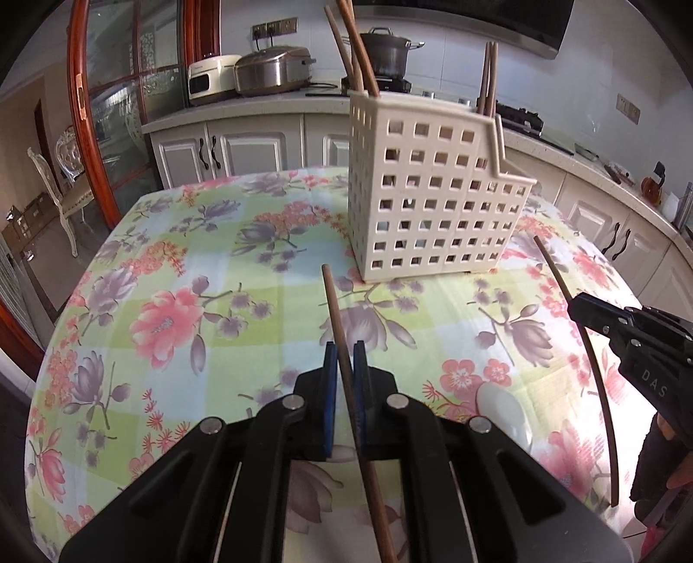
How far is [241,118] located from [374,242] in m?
0.766

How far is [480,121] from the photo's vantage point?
0.430 ft

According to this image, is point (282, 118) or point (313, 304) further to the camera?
point (282, 118)

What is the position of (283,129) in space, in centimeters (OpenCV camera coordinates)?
(-18.3, -45.7, 67.7)

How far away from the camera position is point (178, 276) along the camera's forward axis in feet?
0.757

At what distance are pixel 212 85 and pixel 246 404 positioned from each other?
120.9 centimetres

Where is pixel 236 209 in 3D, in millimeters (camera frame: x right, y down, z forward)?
(-143, -98, 320)

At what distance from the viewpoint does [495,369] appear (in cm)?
17.2

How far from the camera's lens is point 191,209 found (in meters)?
0.326

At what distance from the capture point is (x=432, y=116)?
0.426 ft

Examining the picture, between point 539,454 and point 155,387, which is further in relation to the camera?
point 155,387

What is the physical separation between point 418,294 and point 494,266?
10.6cm

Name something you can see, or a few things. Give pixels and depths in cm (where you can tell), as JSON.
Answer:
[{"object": "rice cooker", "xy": [272, 69], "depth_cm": 71.4}, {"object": "cream perforated utensil holder", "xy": [433, 190], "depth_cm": 16.9}, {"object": "round table", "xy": [172, 303], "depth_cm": 20.7}, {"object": "wooden chopstick", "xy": [335, 312]}, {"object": "pot", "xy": [385, 49]}]

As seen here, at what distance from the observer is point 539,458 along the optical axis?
118 mm

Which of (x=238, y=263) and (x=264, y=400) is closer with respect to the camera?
(x=264, y=400)

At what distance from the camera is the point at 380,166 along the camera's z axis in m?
0.152

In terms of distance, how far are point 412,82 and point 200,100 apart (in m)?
0.929

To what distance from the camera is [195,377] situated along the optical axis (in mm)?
161
